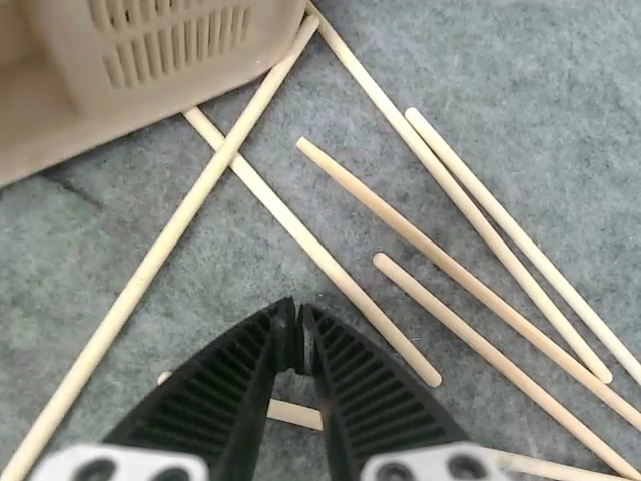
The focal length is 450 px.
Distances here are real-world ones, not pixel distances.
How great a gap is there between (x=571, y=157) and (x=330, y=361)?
15.7 centimetres

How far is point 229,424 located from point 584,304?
0.511ft

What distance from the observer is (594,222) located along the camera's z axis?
196 millimetres

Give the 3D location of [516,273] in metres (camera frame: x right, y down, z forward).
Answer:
(0.078, 0.014, 0.178)

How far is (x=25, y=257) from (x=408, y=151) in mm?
138

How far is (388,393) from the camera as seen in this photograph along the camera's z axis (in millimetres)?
95

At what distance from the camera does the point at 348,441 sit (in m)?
0.081

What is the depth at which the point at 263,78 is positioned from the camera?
0.172 meters

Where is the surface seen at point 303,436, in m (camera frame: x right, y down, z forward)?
(-0.004, 0.065, 0.147)

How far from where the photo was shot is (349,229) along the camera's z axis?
0.168 metres

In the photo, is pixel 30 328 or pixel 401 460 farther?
pixel 30 328

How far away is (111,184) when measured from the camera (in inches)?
5.93

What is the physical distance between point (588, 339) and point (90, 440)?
7.17 inches

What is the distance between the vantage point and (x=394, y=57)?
0.188m

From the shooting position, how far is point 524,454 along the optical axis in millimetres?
165

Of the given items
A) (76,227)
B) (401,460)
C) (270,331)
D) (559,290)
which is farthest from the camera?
(559,290)

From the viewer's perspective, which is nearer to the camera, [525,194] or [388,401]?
[388,401]
